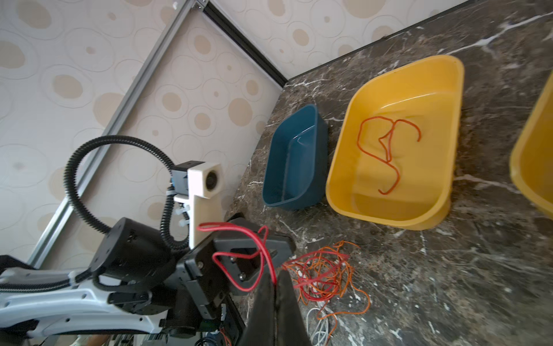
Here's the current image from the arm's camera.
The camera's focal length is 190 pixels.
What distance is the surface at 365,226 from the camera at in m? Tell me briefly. Somewhere near 0.322 m.
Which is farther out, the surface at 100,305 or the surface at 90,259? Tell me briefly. The surface at 90,259, by depth.
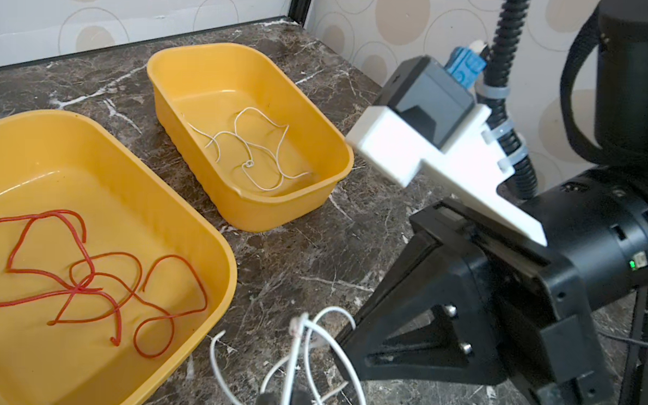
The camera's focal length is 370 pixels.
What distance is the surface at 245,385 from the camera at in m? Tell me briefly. Somewhere near 0.285 m.
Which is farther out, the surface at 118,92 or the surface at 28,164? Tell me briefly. The surface at 118,92, by depth.
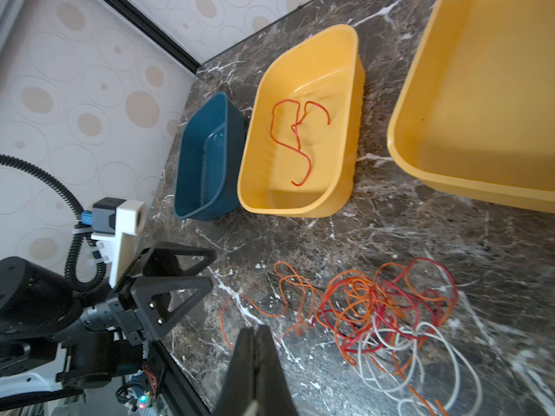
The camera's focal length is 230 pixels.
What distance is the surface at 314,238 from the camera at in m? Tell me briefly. Somewhere near 0.321 m.
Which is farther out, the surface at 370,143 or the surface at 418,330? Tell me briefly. The surface at 370,143, by depth.
